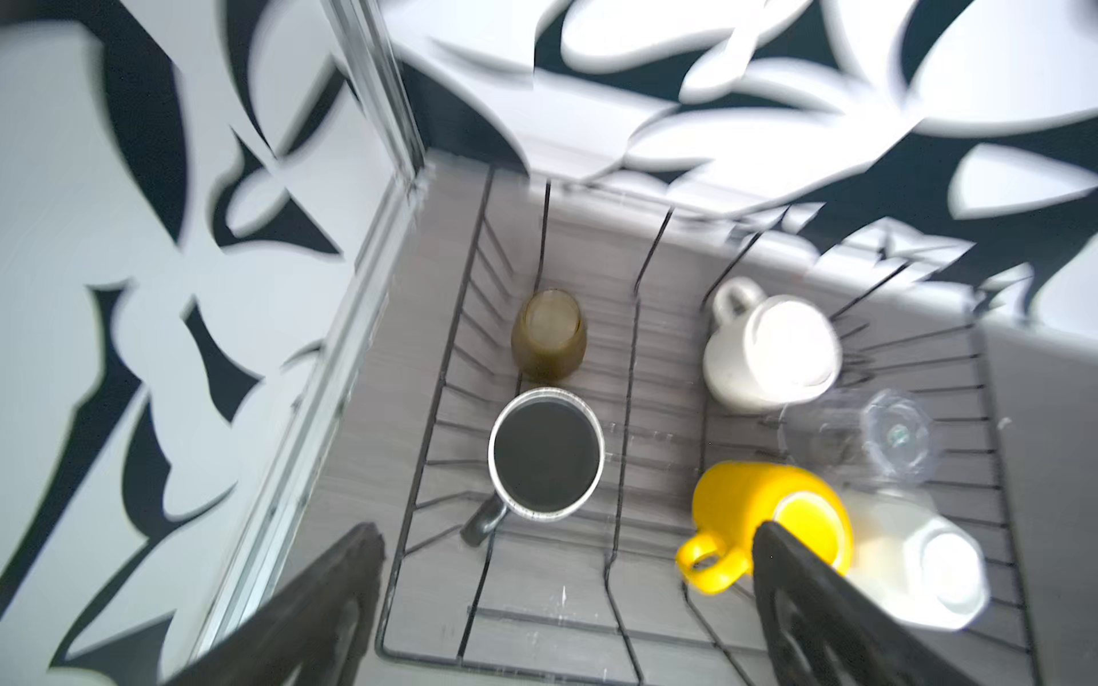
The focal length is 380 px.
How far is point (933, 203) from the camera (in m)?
0.392
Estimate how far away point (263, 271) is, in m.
0.326
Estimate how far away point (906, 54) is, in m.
0.283
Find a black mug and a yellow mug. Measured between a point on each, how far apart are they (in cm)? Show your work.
Black mug: pixel (546, 446), depth: about 26.3 cm
Yellow mug: pixel (745, 494), depth: about 28.1 cm
Offset across the image: about 15.0 cm
Depth offset = 28.1 - 26.3 = 1.8 cm
Straight-line distance = sqrt(offset across the image^2 + depth offset^2) = sqrt(15.0^2 + 1.8^2) = 15.1 cm
